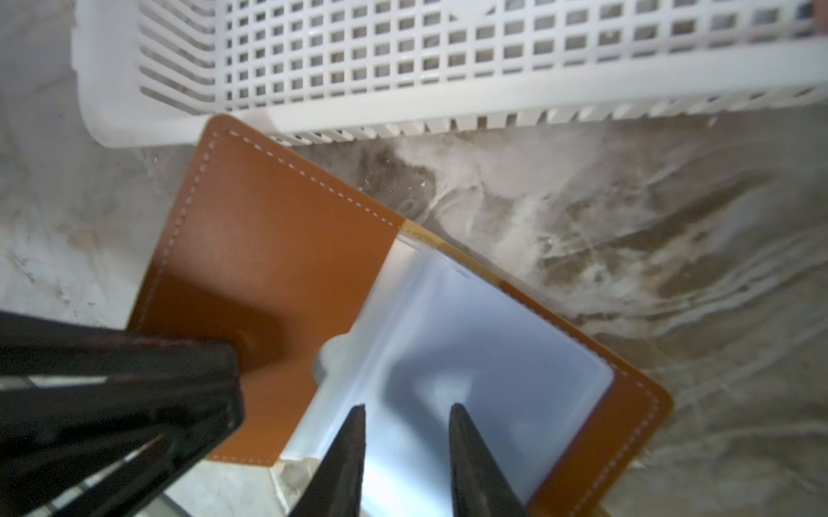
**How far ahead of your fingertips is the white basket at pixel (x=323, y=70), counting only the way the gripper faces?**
~0.077 m

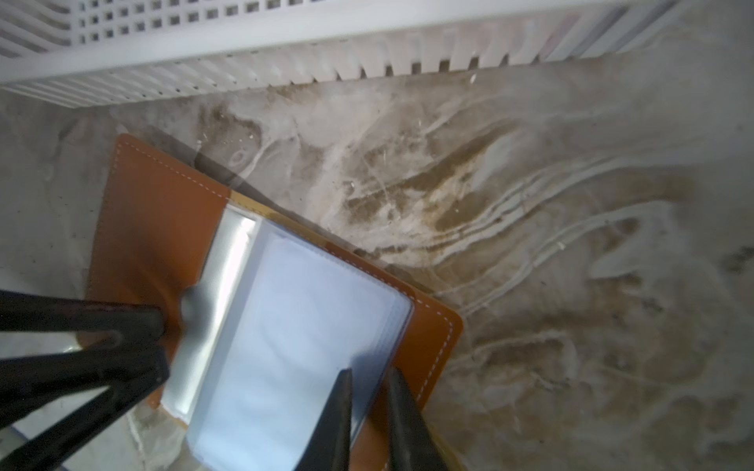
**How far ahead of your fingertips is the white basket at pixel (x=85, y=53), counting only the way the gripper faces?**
~0.030 m

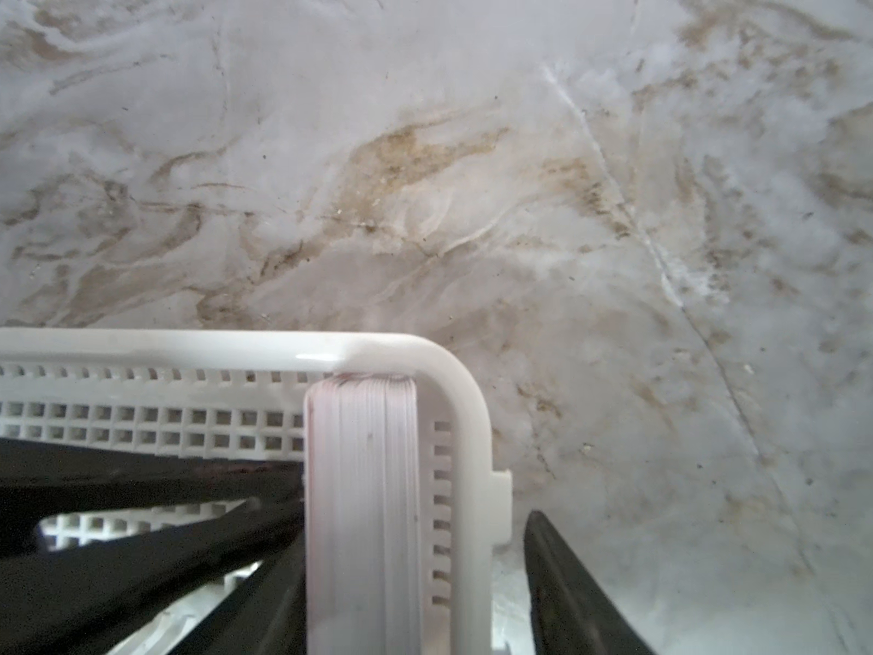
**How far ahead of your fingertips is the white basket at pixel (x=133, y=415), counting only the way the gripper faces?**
~0.039 m

